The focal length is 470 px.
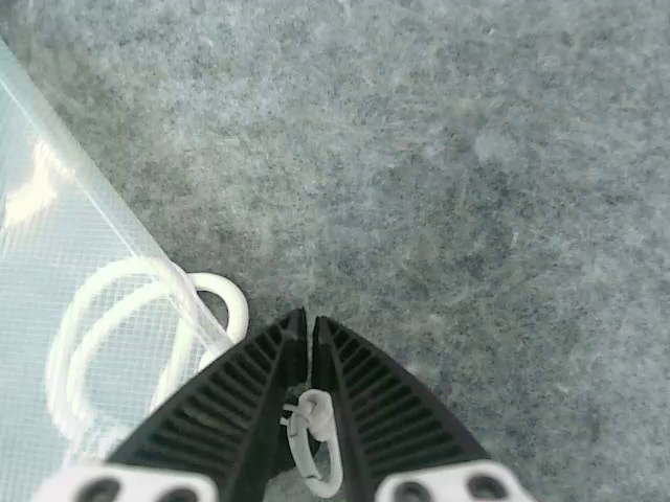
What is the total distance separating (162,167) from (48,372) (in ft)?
0.224

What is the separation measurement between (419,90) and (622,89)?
2.42 inches

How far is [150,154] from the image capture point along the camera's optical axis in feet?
0.497

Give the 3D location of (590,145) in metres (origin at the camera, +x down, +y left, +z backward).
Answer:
(-0.032, -0.074, -0.143)

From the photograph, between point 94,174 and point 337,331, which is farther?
point 94,174

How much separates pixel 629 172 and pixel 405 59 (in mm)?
76

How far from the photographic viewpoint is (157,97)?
0.505 ft

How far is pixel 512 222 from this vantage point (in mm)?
141

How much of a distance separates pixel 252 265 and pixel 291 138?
0.137 ft

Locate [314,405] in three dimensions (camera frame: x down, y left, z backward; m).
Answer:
(0.039, 0.008, -0.121)

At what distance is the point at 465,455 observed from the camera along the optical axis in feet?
0.267

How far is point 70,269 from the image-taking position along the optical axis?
13.7 centimetres

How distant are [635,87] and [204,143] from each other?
135mm

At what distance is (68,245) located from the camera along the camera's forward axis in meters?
0.138

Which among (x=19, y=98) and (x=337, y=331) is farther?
(x=19, y=98)

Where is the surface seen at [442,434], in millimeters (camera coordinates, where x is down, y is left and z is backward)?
(33, -18, -86)

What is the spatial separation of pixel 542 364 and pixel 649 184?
6.2 centimetres

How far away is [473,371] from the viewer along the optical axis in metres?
0.135

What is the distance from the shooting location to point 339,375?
4.02 inches

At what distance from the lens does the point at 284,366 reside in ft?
0.364
